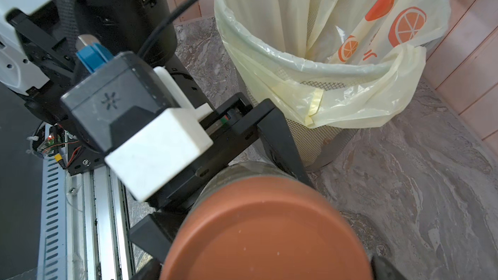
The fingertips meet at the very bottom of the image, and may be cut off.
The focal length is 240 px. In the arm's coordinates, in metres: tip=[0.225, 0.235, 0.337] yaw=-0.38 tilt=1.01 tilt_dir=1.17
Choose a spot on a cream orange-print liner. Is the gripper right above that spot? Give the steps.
Cream orange-print liner: at (416, 63)
Where the gripper would land: (270, 272)
Offset right in the image: about 0.129 m
Offset up in the image: about 0.156 m
Image right, in the arm's axes = (cos(yaw), sin(yaw)) = (cos(-0.38), sin(-0.38)) = (0.929, -0.371)
Image up, in the arm's axes = (-sin(yaw), cos(yaw)) = (0.371, 0.929)
Move = offset right * image right + offset up * image up = 0.129 * (0.929, -0.371) + 0.156 * (0.371, 0.929) = (0.178, 0.097) m
New position = tip + move = (0.225, 0.235) + (0.178, 0.097) = (0.403, 0.332) m
Length of the move = sqrt(0.178^2 + 0.097^2) = 0.203 m
Lined up (within 0.02 m)? 0.203 >= 0.02, so no
